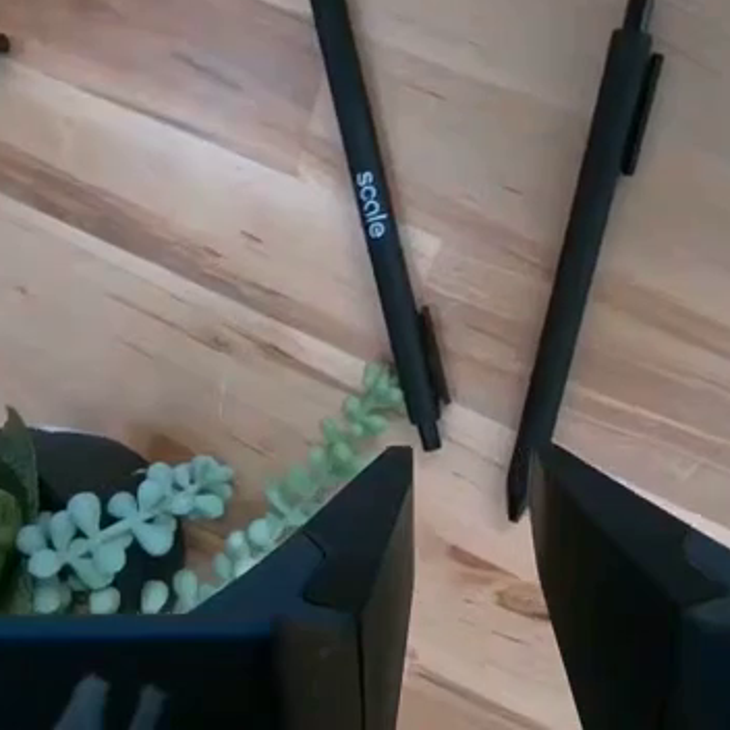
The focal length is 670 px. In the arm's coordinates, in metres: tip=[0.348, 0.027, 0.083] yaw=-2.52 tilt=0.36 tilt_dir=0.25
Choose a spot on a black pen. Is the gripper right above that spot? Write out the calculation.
Black pen: at (631, 77)
Spot straight below the gripper: (554, 357)
Offset right in the image ≈ 0.015 m
Offset up in the image ≈ 0.073 m
Image right, in the arm's axes = (cos(yaw), sin(yaw)) = (cos(-2.52), sin(-2.52)) = (-0.813, -0.582)
Image up, in the arm's axes = (-sin(yaw), cos(yaw)) = (0.582, -0.813)
Move = offset right × image right + offset up × image up = 0.015 × (-0.813, -0.582) + 0.073 × (0.582, -0.813) = (0.030, -0.068) m
Target = tip + move = (0.348, 0.027) + (0.030, -0.068) = (0.378, -0.041) m
Length of the move = √(0.030² + (-0.068)²) = 0.074 m
Lined up (within 0.02 m)? 0.074 ≥ 0.02, so no
